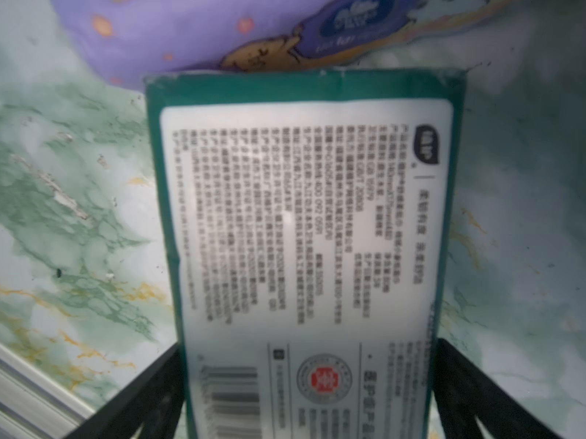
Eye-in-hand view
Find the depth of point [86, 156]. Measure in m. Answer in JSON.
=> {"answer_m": 0.124}
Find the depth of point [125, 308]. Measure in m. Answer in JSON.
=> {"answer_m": 0.143}
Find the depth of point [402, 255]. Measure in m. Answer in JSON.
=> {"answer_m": 0.069}
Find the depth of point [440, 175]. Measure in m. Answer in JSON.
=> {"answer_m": 0.064}
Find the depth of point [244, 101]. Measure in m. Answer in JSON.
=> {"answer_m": 0.062}
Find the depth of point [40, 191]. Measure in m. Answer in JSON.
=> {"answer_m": 0.130}
